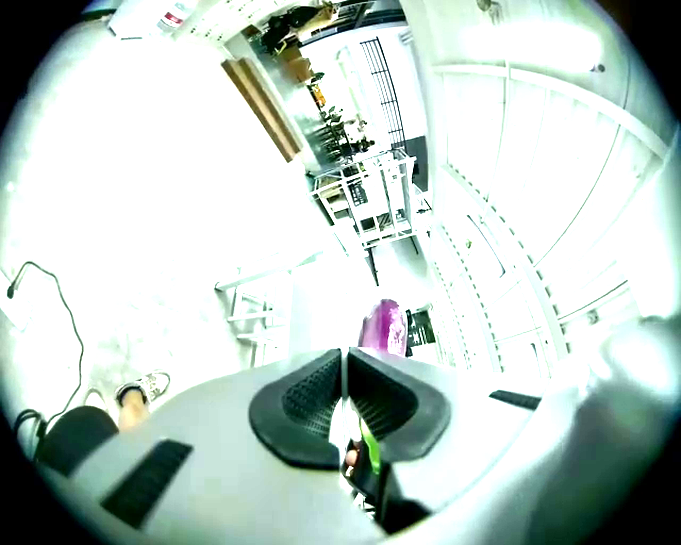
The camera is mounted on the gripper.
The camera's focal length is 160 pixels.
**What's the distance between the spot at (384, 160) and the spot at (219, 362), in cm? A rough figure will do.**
The estimated distance from the spot at (219, 362) to the spot at (384, 160) is 351 centimetres.

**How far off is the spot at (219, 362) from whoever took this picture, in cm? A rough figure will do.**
The range from the camera to the spot at (219, 362) is 75 centimetres.

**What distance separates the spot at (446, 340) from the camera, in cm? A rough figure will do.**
The camera's distance to the spot at (446, 340) comes out to 416 centimetres.

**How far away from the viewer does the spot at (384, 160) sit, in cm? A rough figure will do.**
From where the picture was taken, the spot at (384, 160) is about 257 centimetres away.

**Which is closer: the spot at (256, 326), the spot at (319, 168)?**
The spot at (256, 326) and the spot at (319, 168) differ in depth, and the closer of them is the spot at (256, 326).

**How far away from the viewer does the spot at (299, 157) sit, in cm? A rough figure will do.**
As far as I can tell, the spot at (299, 157) is 276 centimetres from the camera.

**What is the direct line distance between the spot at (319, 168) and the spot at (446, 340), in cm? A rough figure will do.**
The Euclidean distance from the spot at (319, 168) to the spot at (446, 340) measures 568 centimetres.

